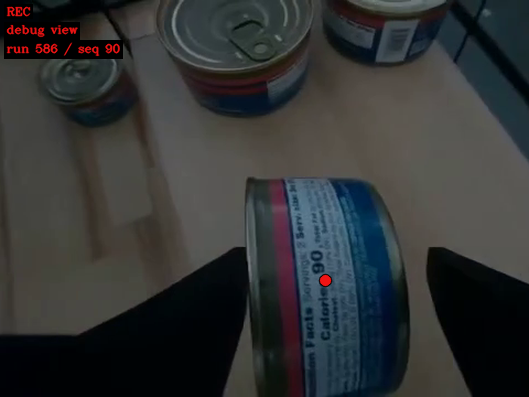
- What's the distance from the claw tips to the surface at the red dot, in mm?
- Around 13mm.
